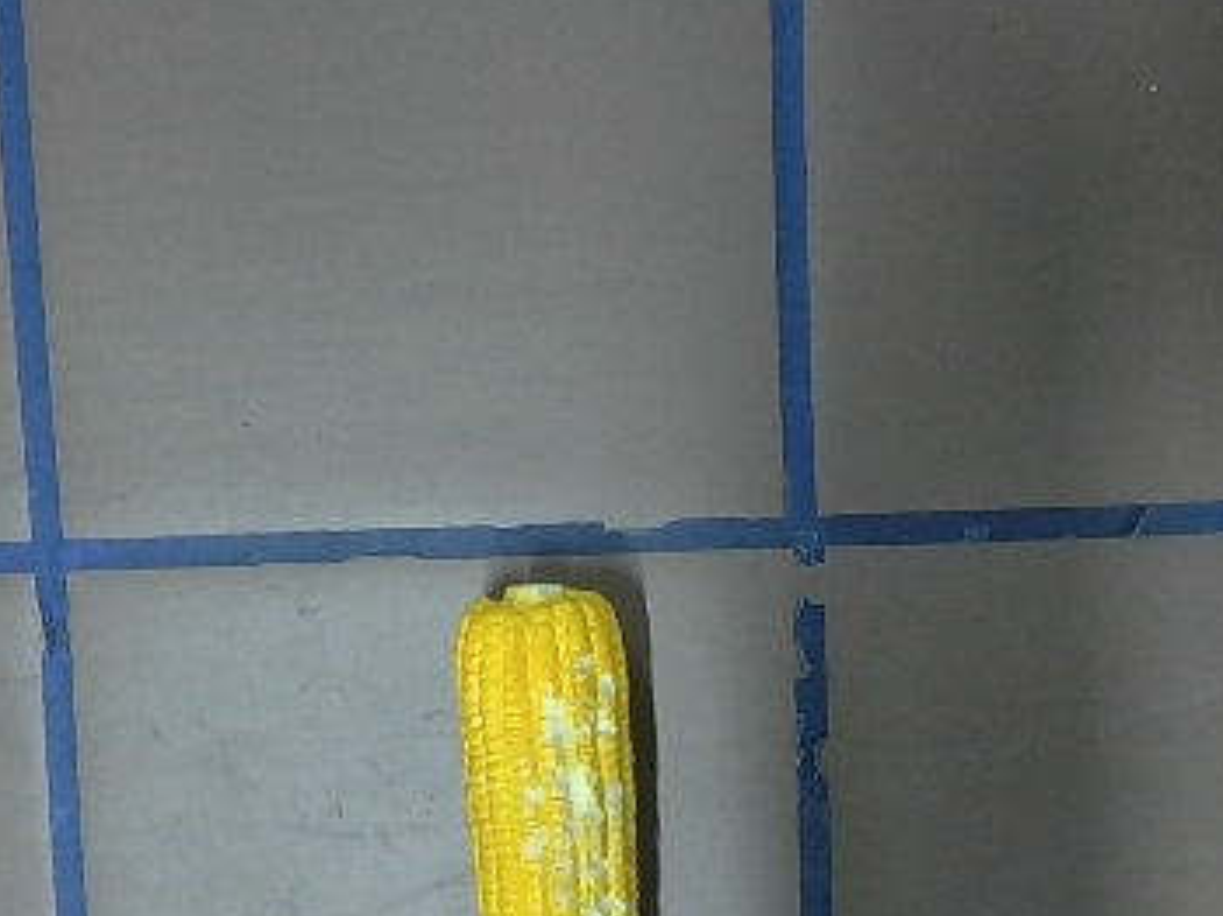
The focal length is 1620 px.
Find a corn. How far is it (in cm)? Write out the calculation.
Location: (543, 676)
Edge pixels: (475, 887), (639, 877)
Size in the image = √((639 − 475)² + (887 − 877)²) = 164 px
Actual size ≈ 4.9 cm
Depth = focal length × actual size / size in the image = 1620 × 4.9 / 164 = 48.4 cm
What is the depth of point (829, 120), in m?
0.50
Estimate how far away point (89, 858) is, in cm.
52.6
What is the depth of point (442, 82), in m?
0.50
